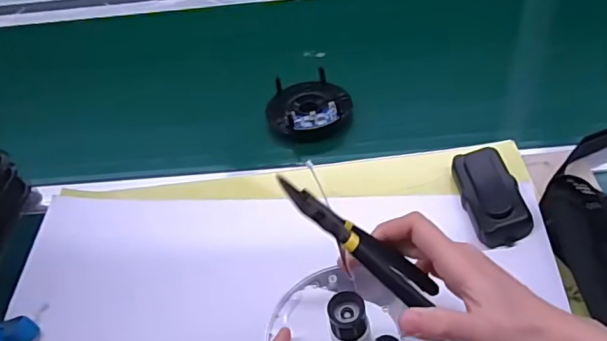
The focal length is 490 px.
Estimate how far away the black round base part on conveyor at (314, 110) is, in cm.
59.9
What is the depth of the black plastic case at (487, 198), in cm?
47.0
